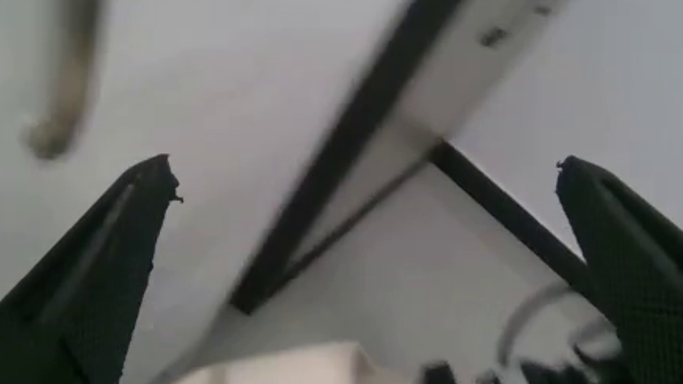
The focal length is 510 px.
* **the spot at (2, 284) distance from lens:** 239 mm
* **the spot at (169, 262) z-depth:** 400 mm
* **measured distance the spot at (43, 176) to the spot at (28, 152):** 18 mm
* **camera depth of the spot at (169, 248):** 384 mm
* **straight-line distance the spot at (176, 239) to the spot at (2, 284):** 149 mm
